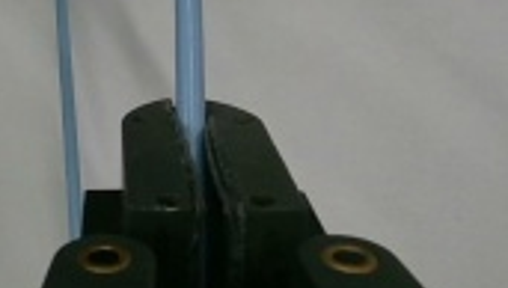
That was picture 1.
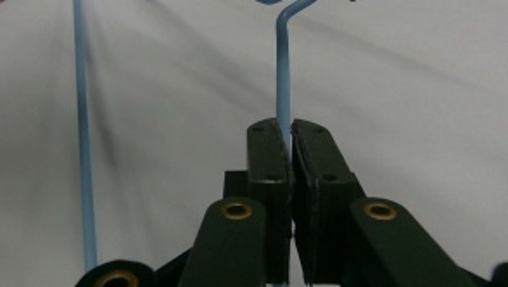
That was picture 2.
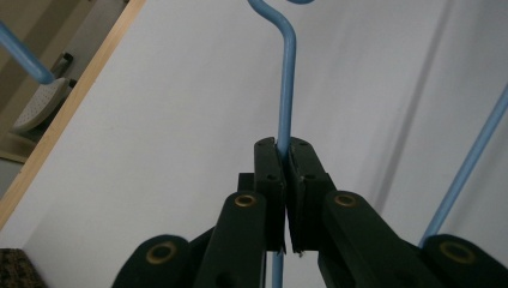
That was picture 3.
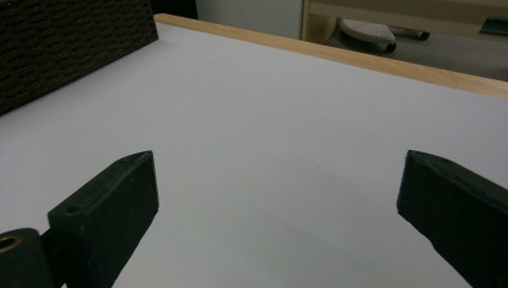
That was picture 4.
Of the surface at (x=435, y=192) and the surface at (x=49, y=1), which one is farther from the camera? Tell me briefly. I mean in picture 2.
Probably the surface at (x=49, y=1).
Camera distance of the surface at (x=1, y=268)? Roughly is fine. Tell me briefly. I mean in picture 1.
Looks like 21 cm.
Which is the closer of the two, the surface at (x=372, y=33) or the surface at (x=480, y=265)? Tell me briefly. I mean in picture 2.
Closer: the surface at (x=480, y=265)
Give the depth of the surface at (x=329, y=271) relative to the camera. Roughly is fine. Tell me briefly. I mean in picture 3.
Estimated at 7 cm.
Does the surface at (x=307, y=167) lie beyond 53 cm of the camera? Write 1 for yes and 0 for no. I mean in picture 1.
0
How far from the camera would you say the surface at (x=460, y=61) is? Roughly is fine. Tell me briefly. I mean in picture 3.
Approximately 17 cm.
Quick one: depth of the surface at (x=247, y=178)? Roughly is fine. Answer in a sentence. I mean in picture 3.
It's roughly 9 cm from the lens.
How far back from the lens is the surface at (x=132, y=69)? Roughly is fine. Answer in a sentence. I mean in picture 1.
I'd say 25 cm.
